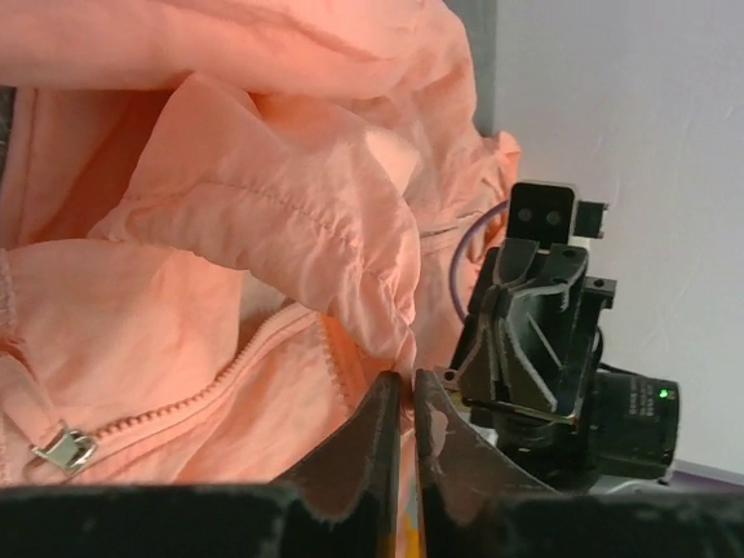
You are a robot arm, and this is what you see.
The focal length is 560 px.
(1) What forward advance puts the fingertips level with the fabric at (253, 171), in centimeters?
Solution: around 5.2 cm
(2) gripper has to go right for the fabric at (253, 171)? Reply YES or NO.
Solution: NO
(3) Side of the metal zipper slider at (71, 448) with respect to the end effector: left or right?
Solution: left
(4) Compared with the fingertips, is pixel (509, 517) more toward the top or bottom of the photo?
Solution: bottom
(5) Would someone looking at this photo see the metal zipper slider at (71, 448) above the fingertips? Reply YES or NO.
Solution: NO
